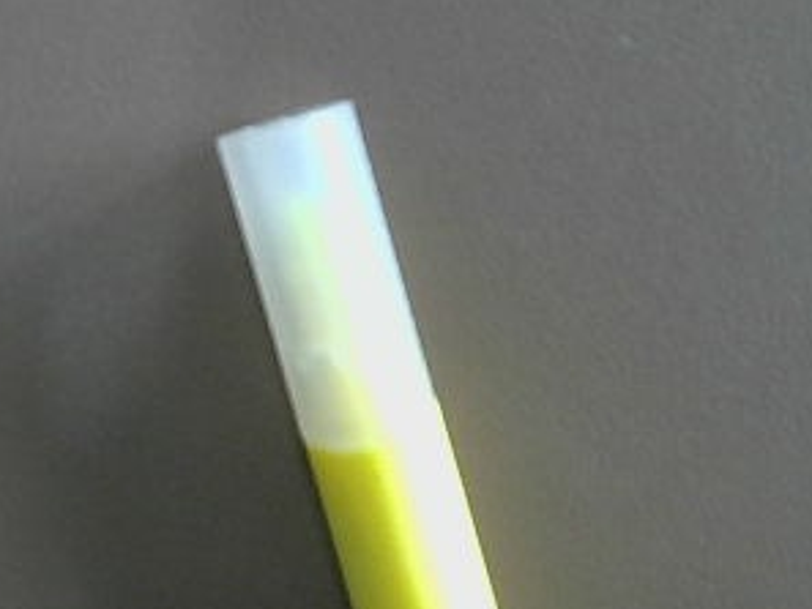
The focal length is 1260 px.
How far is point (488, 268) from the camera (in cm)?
14.6
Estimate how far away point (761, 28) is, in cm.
14.5
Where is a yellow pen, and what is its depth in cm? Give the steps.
Location: (302, 187)
Edge pixels: (318, 486), (449, 449)
Apparent span = sqrt((449 - 318)**2 + (486 - 449)**2) = 136 px
Actual span ~ 1.5 cm
Distance = focal length * actual span / apparent span = 1260 * 1.5 / 136 = 13.9 cm
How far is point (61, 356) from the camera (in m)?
0.15
